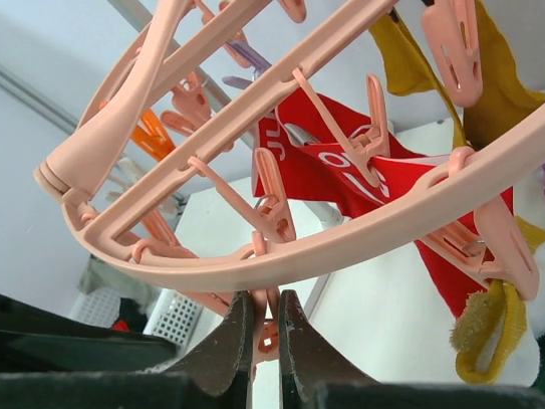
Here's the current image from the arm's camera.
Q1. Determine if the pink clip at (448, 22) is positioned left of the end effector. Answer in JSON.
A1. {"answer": false}

